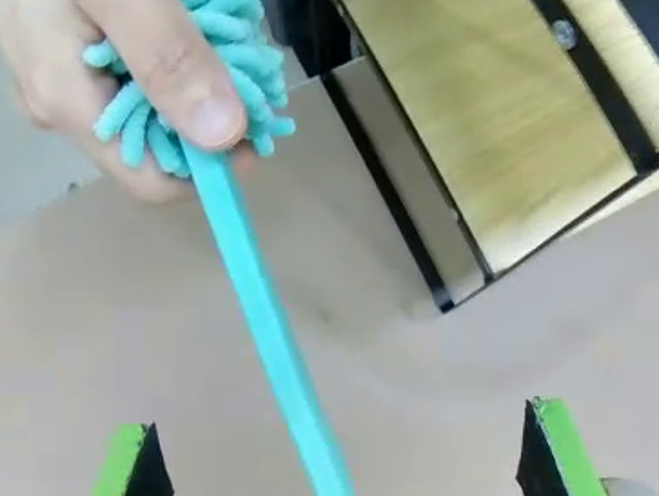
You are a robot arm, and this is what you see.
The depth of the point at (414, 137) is 13 inches.
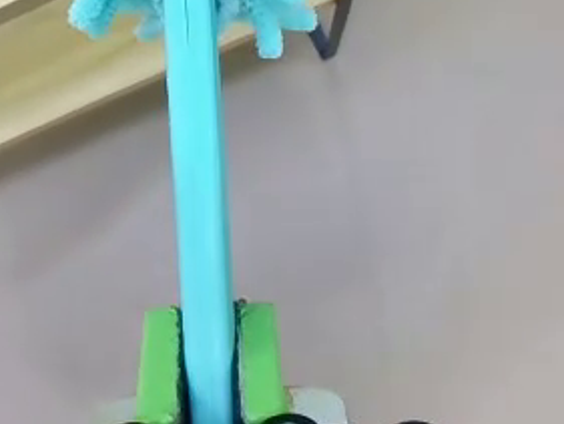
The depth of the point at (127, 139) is 23 inches.
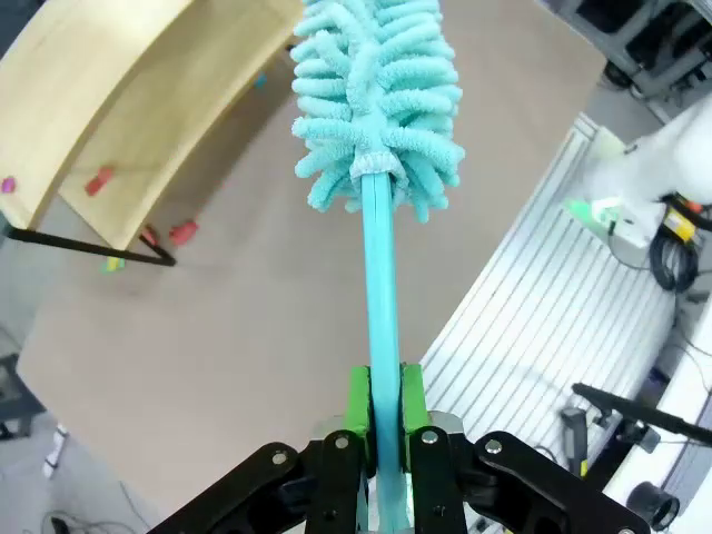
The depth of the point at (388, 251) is 5 inches.
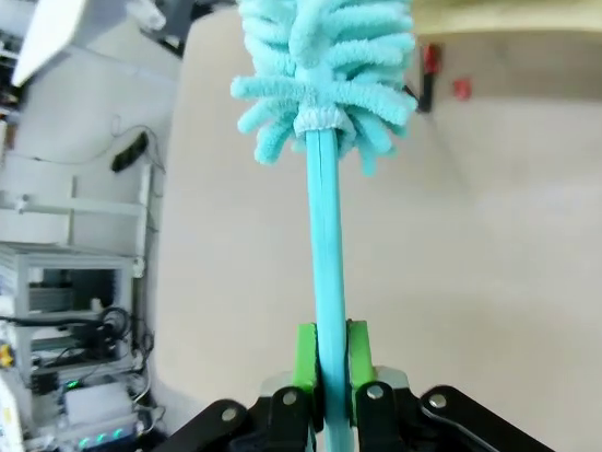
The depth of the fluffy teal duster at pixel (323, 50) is 5 inches.
